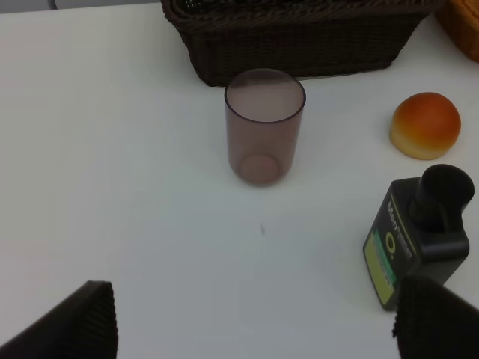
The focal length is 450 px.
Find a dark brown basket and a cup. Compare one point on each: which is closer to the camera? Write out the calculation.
Dark brown basket: pixel (299, 45), depth ≈ 47.9 cm
Cup: pixel (263, 126), depth ≈ 35.4 cm
Depths: 35.4 < 47.9
Closer: cup
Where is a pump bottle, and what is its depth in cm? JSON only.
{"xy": [419, 235], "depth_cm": 28.3}
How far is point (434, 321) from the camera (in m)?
0.10
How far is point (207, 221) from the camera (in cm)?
40.7
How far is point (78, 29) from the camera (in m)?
0.58
